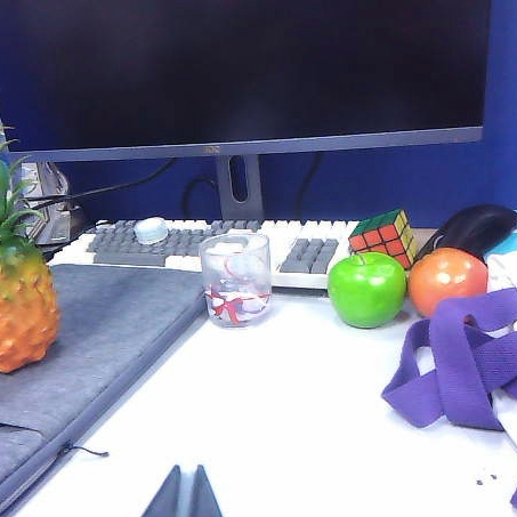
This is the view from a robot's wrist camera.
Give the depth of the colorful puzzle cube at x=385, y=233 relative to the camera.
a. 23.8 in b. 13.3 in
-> a
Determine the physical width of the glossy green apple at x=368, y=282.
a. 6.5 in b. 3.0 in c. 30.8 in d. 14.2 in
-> b
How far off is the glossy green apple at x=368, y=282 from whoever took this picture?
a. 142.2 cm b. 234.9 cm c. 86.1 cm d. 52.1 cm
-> d
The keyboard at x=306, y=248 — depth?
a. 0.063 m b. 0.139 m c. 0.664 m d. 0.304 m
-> c
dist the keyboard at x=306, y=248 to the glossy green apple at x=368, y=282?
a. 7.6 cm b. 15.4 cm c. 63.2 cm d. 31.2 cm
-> b
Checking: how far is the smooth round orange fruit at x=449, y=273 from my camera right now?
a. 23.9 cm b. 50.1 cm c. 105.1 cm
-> b
